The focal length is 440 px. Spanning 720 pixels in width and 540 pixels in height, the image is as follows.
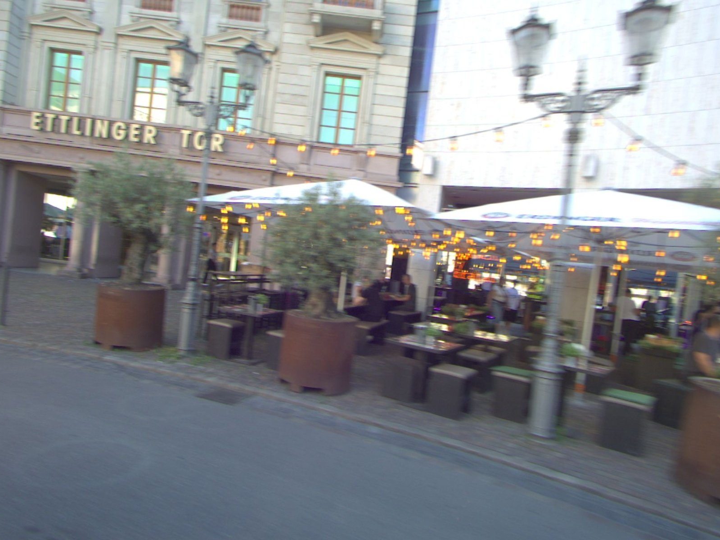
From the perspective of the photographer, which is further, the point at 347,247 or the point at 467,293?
the point at 467,293

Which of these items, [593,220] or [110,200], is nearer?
[593,220]

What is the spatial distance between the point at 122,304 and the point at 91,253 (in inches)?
386

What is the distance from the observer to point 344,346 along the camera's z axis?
17.9 feet

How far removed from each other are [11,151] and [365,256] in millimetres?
14467

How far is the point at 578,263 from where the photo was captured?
11996 millimetres

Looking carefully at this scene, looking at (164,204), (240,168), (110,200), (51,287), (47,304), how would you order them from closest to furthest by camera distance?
(110,200) < (164,204) < (47,304) < (51,287) < (240,168)

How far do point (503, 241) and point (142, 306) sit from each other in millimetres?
6388

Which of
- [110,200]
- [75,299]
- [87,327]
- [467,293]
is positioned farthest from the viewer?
[467,293]

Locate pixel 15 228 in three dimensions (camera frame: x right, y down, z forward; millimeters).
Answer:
(-11454, -1310, 14598)

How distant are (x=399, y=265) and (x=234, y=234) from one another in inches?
313

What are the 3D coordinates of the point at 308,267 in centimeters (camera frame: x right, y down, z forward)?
(-64, -4, 553)

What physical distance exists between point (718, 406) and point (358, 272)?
3.50m

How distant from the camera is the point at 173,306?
10.7 metres

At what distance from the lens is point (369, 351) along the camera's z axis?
8273 millimetres

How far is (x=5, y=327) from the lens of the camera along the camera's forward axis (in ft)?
22.4

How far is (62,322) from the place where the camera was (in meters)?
7.61

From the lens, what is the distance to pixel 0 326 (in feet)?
22.3

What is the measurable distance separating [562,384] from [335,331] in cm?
267

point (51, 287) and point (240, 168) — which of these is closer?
point (51, 287)

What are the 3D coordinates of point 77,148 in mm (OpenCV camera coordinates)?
(-8802, -3628, 13768)

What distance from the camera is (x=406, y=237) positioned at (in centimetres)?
927

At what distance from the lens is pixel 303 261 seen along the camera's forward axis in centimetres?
521
